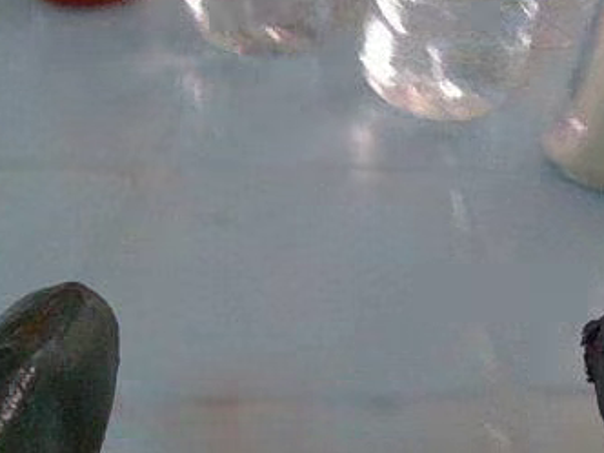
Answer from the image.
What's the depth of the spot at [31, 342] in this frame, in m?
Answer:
The camera is 0.075 metres from the spot at [31, 342].
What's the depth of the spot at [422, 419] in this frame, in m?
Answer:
The camera is 0.161 metres from the spot at [422, 419].
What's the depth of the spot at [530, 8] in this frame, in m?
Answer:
The camera is 0.290 metres from the spot at [530, 8].
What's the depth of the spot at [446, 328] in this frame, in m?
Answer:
The camera is 0.190 metres from the spot at [446, 328].
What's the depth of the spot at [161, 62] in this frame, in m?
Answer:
The camera is 0.305 metres from the spot at [161, 62].
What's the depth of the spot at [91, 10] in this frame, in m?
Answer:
The camera is 0.336 metres from the spot at [91, 10].
